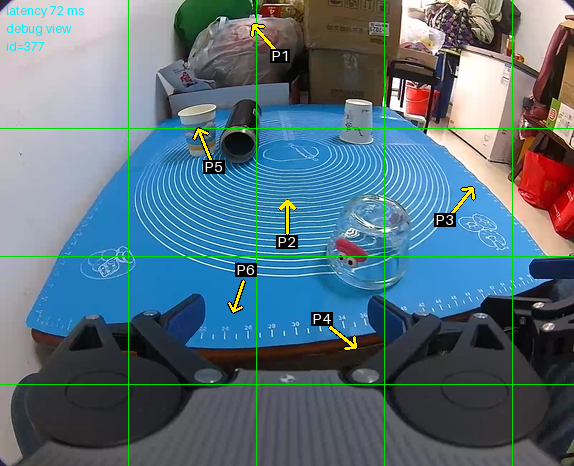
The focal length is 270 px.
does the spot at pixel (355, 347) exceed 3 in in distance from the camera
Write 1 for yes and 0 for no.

1

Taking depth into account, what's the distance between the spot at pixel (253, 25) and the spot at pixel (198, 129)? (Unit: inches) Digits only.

20.4

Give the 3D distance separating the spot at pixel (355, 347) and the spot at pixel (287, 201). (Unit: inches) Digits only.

8.0

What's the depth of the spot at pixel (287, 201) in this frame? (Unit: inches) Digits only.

13.6

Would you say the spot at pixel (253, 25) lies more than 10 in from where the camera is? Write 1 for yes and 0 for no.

1

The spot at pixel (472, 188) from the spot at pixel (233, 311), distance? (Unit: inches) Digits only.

16.6

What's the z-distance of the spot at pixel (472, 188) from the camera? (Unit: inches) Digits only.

14.8

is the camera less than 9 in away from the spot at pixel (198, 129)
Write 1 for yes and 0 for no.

0

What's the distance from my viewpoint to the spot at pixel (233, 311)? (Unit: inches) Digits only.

8.8

